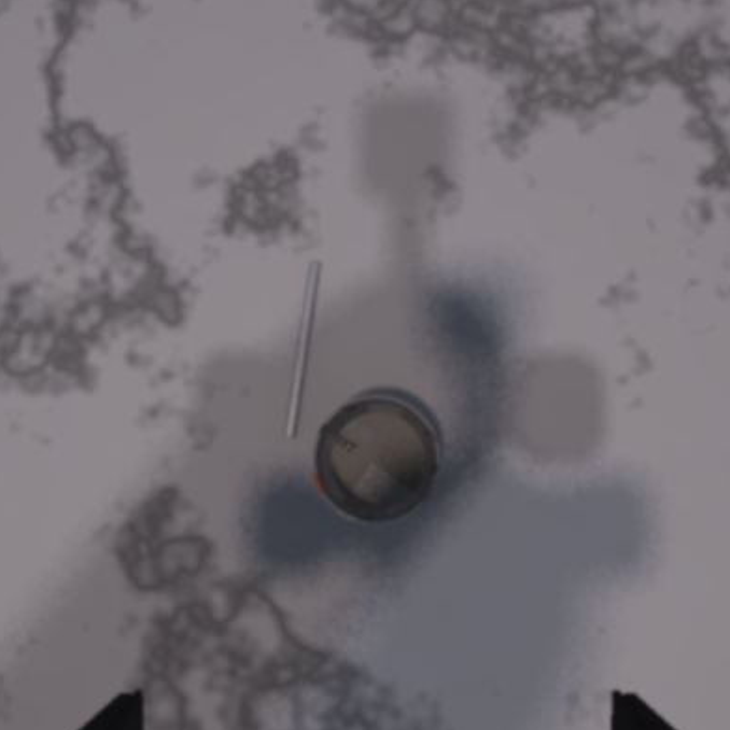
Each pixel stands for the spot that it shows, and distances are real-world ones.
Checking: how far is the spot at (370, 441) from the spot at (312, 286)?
roughly 7 cm
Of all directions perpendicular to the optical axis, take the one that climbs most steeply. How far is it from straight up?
roughly 83 deg
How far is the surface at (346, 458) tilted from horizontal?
roughly 0 deg
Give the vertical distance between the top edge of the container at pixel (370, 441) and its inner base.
roughly 3 cm
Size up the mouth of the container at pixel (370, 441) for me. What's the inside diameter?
roughly 4 cm
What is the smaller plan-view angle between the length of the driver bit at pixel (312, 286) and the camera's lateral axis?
roughly 82 deg
